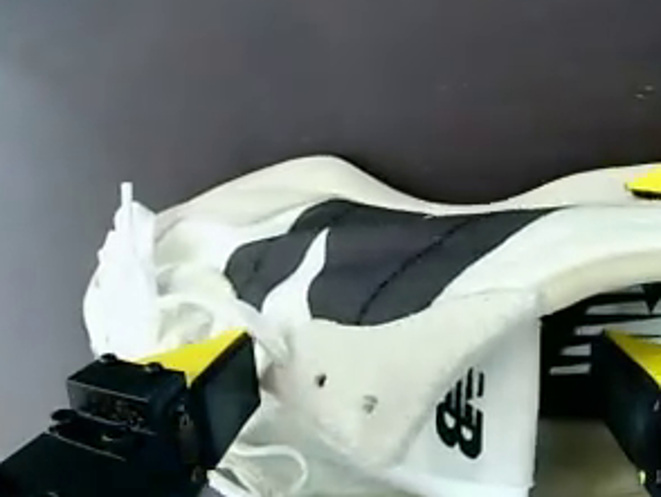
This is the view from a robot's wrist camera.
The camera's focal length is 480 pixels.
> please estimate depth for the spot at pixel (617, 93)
13.3 cm
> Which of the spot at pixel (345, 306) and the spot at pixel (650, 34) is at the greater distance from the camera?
The spot at pixel (650, 34)
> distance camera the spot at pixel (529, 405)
8.3 cm
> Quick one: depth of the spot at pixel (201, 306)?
13.6 cm
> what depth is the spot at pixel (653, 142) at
13.1 cm
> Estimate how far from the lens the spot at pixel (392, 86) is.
16.9 cm
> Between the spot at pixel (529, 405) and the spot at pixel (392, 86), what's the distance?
12.7 cm
